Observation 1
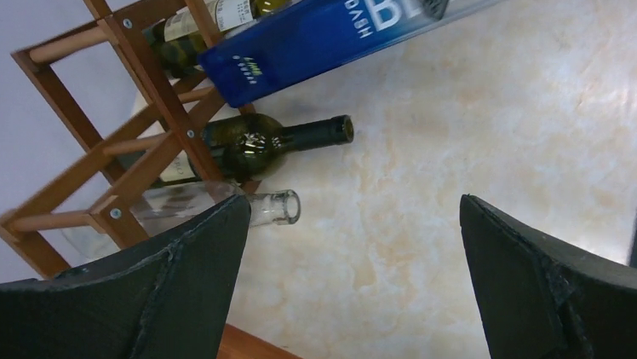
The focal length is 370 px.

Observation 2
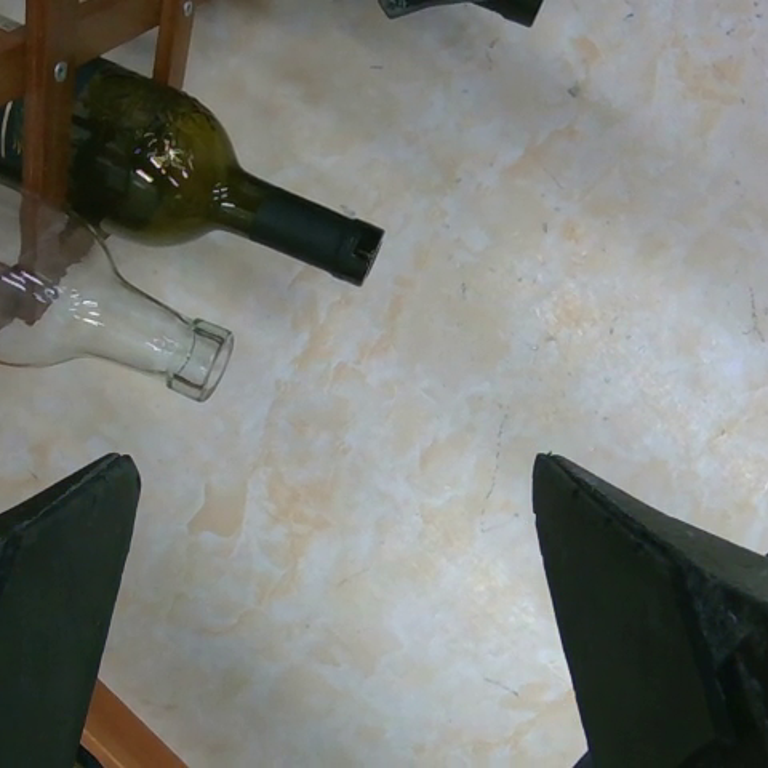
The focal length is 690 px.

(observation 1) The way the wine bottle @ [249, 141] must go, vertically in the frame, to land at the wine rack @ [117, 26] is up.
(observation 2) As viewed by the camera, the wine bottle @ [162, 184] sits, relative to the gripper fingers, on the left.
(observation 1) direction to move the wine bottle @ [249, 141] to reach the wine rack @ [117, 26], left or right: left
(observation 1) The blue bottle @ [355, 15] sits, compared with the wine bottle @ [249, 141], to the right in the photo.
